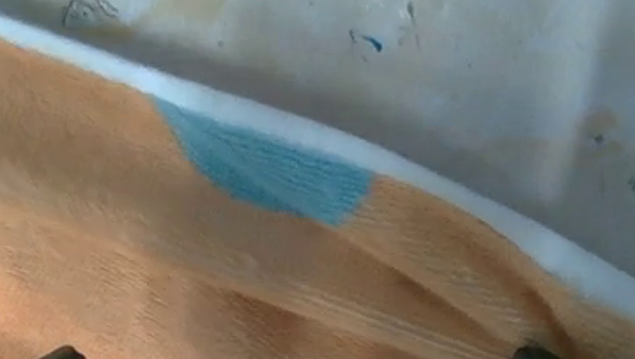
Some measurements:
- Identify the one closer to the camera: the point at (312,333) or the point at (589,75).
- The point at (589,75)
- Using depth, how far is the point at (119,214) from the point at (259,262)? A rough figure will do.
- Approximately 3 centimetres
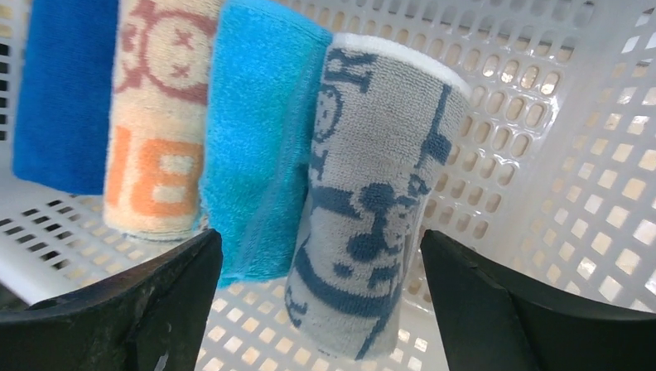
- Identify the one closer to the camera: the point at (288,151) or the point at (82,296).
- The point at (82,296)
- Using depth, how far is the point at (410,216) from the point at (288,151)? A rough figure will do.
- Approximately 6 centimetres
